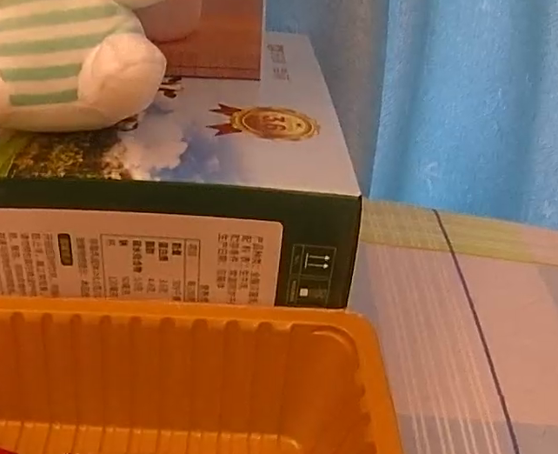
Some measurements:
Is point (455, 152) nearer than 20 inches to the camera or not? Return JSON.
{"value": false}
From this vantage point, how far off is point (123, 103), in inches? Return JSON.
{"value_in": 11.2}
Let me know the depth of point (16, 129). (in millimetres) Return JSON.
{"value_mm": 299}
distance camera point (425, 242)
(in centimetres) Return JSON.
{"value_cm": 50.3}
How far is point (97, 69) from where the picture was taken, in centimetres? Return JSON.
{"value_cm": 27.4}
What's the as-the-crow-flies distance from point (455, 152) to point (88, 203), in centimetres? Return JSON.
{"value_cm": 44.5}
